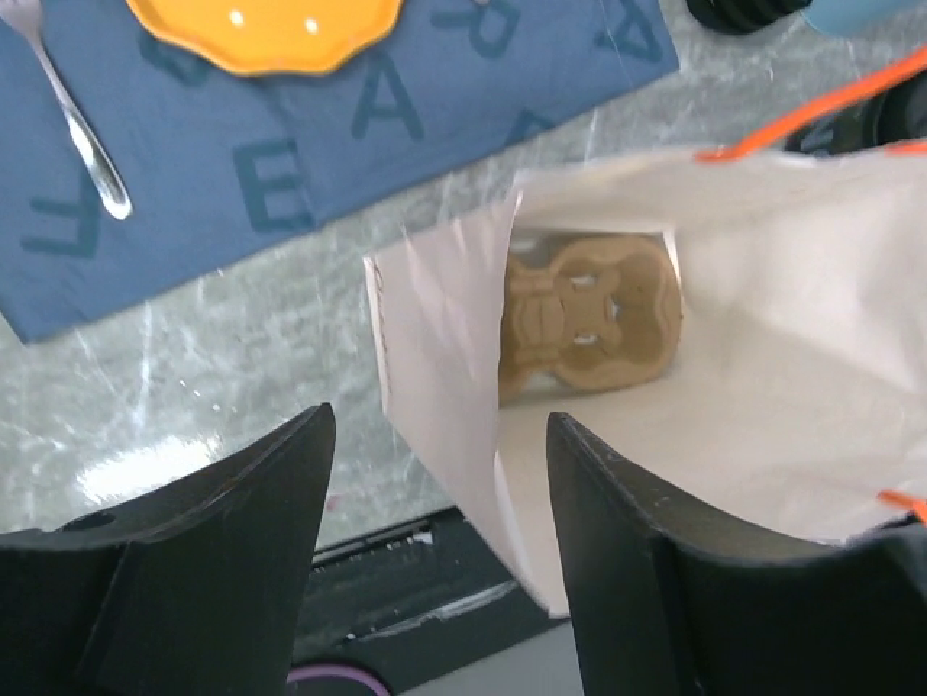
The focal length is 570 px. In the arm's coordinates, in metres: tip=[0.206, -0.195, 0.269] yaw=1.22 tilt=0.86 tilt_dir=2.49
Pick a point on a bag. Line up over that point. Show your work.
Bag: pixel (784, 413)
Spot straight below the gripper: (335, 350)
Error right in the picture ≈ 0.210 m
Error up in the picture ≈ -0.024 m
Picture right, in the arm's axes = (cos(yaw), sin(yaw)) = (cos(1.22), sin(1.22)) = (0.344, 0.939)
Picture up, in the arm's axes = (-sin(yaw), cos(yaw)) = (-0.939, 0.344)
Move = error right * picture right + error up * picture up = 0.210 * (0.344, 0.939) + (-0.024) * (-0.939, 0.344) = (0.095, 0.189) m
Goal = tip + move = (0.206, -0.195) + (0.095, 0.189) = (0.301, -0.006) m
Distance to move = sqrt(0.095^2 + 0.189^2) = 0.212 m
Lined up before moving (within 0.02 m)? 0.212 >= 0.02, so no
